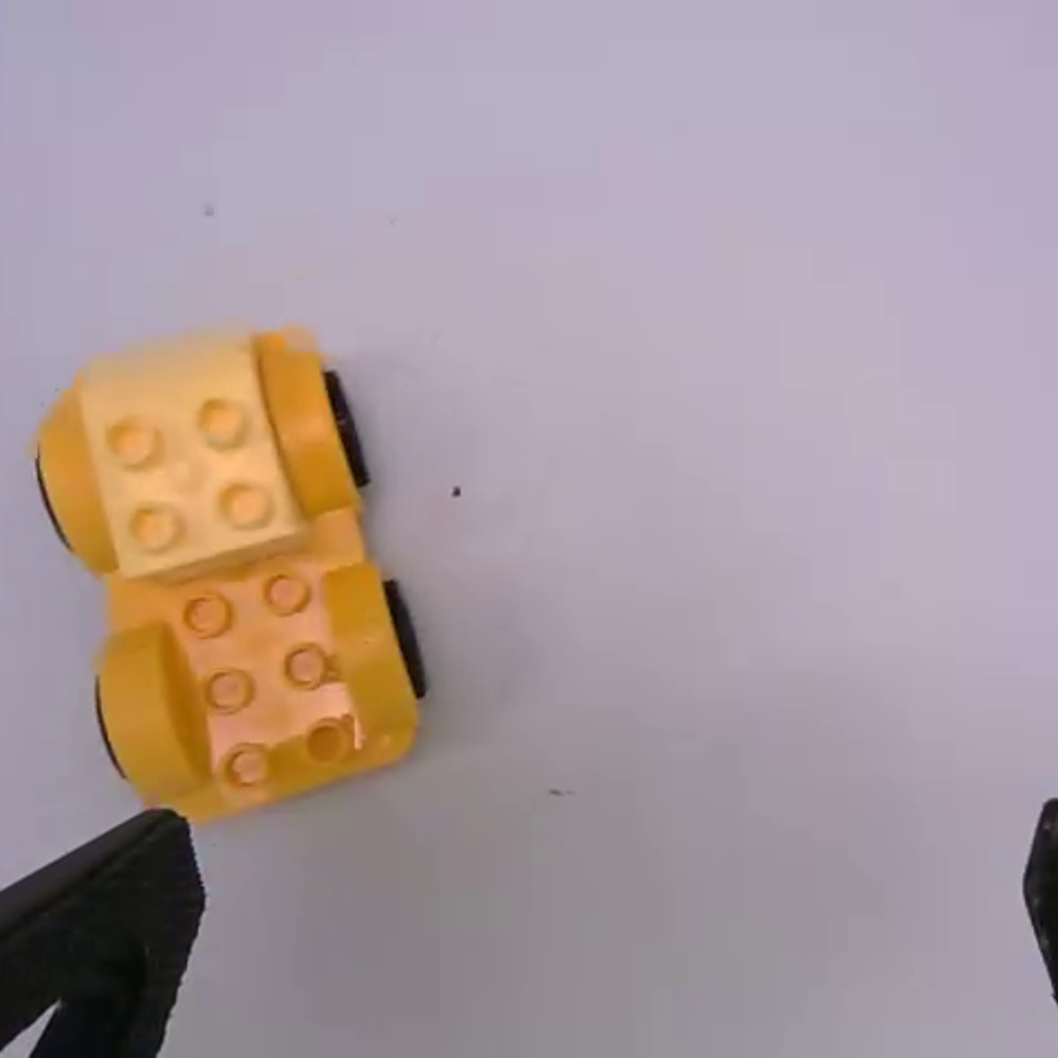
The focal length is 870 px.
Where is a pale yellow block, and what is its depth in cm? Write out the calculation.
Location: (192, 483)
Edges: (153, 346), (218, 566)
Span in pixels = √((218 − 153)² + (566 − 346)²) = 229 px
Physical span ≈ 4.5 cm
Depth = focal length × physical span / span in pixels = 870 × 4.5 / 229 = 17.1 cm
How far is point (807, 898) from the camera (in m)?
0.207
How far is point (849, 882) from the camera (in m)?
0.209
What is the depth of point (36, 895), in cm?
7.2
